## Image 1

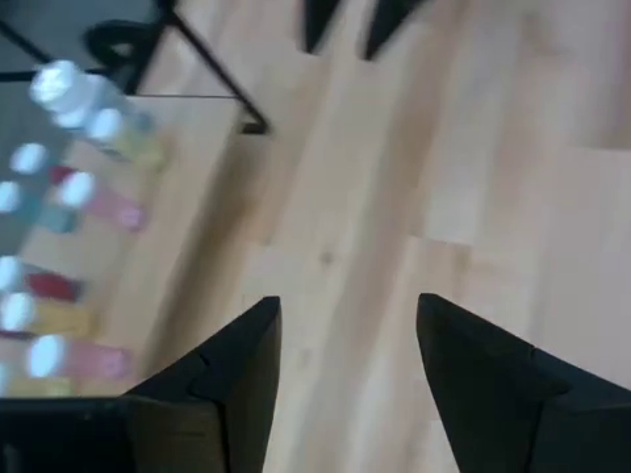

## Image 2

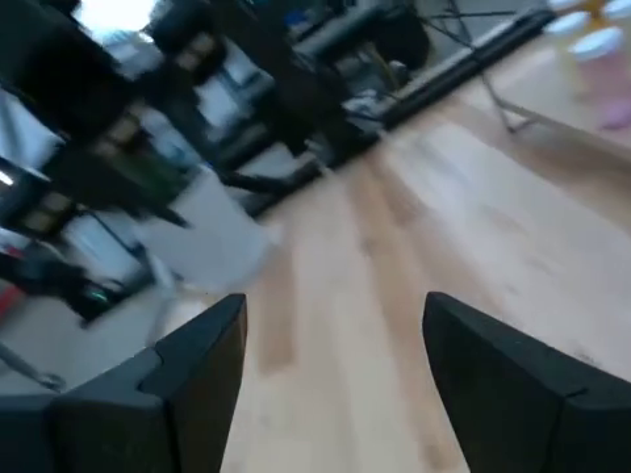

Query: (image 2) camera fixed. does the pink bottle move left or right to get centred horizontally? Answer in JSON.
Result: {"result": "left"}
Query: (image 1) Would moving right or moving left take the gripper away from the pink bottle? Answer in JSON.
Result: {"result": "right"}
